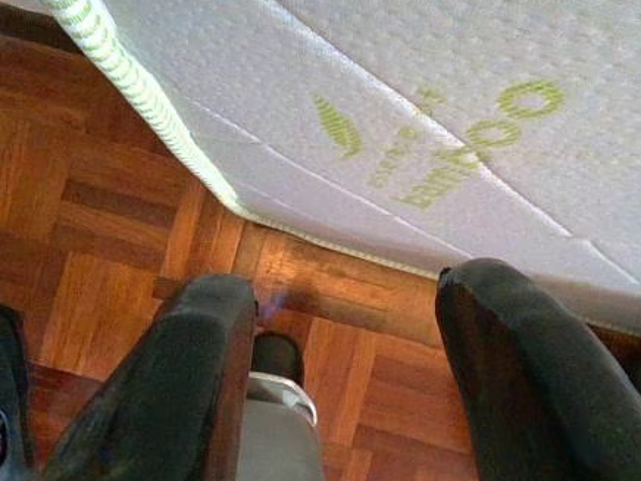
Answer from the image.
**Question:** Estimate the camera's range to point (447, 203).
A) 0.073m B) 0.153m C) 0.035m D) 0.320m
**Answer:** D

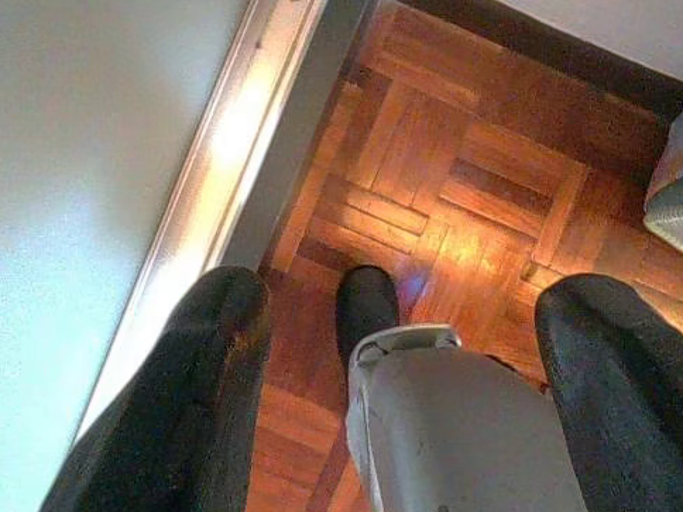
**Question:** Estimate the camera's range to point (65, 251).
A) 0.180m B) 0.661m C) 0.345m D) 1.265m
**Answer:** C

